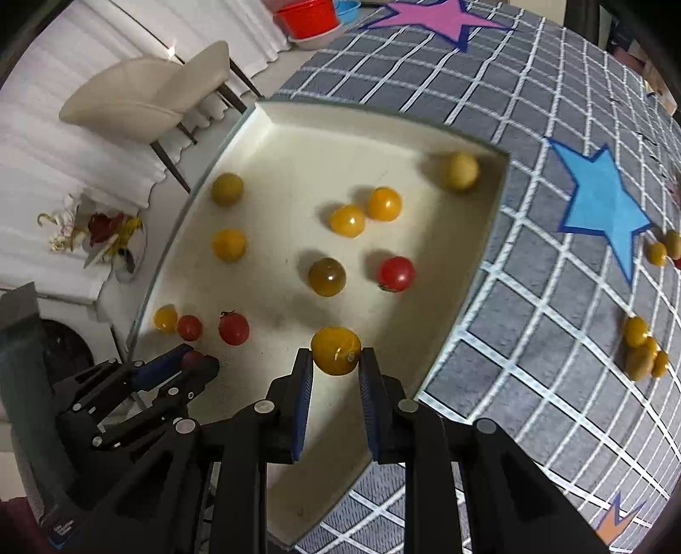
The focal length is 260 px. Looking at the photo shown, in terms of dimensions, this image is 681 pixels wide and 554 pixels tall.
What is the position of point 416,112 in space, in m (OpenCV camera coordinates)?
(0.067, -0.145, 0.170)

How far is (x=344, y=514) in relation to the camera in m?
0.138

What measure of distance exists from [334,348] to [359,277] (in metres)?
0.060

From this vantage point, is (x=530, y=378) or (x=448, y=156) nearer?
(x=530, y=378)

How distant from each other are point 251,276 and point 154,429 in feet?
0.408

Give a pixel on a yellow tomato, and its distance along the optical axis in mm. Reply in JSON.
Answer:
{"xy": [336, 350], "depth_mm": 113}

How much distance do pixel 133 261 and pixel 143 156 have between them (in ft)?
1.904

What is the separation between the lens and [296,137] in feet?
0.653

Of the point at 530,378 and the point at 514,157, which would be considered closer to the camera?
the point at 530,378

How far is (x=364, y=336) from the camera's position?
15.4 centimetres

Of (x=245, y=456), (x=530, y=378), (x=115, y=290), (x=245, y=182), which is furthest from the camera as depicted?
(x=115, y=290)

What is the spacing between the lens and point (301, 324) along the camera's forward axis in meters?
0.166

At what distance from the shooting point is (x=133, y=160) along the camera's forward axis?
3.137 ft

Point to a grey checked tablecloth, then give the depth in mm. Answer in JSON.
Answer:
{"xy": [554, 298], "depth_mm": 121}

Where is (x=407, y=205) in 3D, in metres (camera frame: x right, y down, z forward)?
(0.047, -0.055, 0.159)

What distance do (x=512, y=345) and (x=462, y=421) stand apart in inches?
2.12

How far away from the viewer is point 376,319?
153 mm

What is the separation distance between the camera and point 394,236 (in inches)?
6.21

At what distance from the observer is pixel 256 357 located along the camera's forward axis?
17.3 centimetres
